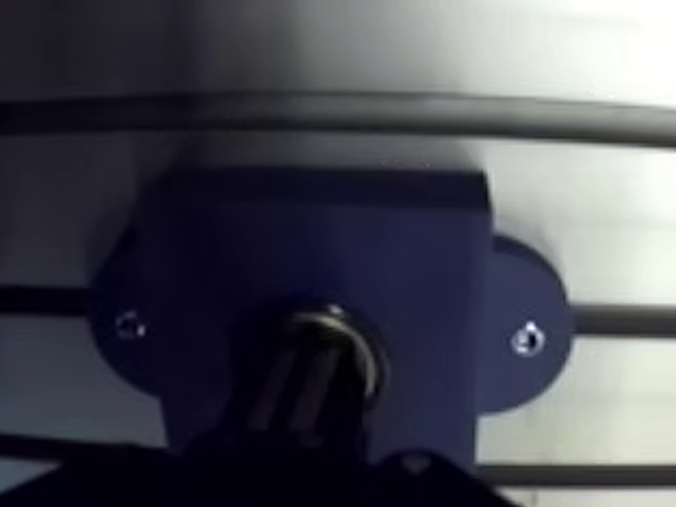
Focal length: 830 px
Please tell me the depth of the surface at (159,53) as seen from the camera.
Answer: That's 18.2 centimetres.
Please tell me the depth of the surface at (581,447) as seen from the camera.
Answer: That's 21.3 centimetres.
Please tell me the depth of the surface at (5,165) as seen from the camera.
Answer: That's 19.9 centimetres.
Please tell me the depth of the surface at (252,189) as seen from the camera.
Answer: That's 17.6 centimetres.
Please tell me the depth of the surface at (644,453) as seen from the camera.
Answer: That's 21.2 centimetres.
Please tell me the depth of the surface at (644,391) as seen from the camera.
Answer: That's 20.4 centimetres.
what depth is the surface at (386,79) at
Answer: 17.9 centimetres or so.
